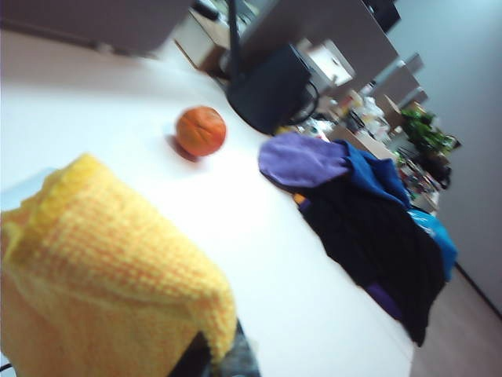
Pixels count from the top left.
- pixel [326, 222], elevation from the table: 0.03 metres
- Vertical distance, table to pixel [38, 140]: 0.00 metres
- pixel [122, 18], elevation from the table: 0.07 metres
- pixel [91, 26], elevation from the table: 0.04 metres
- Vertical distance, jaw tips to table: 0.22 metres
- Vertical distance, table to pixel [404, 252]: 0.10 metres
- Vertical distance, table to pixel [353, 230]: 0.06 metres
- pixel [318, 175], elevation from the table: 0.07 metres
